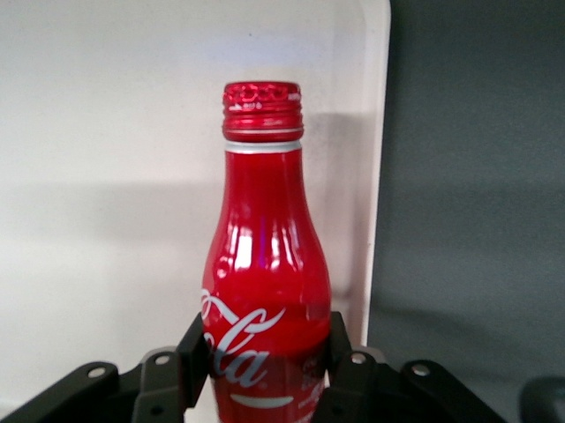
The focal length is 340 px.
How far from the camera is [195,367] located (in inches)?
4.66

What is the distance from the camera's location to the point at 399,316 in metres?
0.178

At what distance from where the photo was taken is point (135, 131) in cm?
18.5

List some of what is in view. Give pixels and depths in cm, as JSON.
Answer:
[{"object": "tray", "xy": [107, 176], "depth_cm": 19.2}]

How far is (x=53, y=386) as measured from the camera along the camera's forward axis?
0.309 ft

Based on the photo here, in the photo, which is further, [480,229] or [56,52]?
[56,52]

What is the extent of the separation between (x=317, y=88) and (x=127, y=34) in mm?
105

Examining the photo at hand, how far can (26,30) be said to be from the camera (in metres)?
0.187

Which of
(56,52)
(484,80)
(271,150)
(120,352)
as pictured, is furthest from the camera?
(120,352)

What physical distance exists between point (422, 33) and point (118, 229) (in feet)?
0.622

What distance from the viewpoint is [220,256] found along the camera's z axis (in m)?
0.119

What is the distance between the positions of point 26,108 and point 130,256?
104 millimetres

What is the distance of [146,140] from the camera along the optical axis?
0.185 m

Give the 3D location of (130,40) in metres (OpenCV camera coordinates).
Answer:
(-0.083, -0.091, 0.178)

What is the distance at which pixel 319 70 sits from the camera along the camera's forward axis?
166 millimetres

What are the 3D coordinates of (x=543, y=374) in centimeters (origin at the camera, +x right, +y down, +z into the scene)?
(13.0, 8.2, 17.1)

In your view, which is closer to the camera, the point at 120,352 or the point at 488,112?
the point at 488,112

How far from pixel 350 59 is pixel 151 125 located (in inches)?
4.30
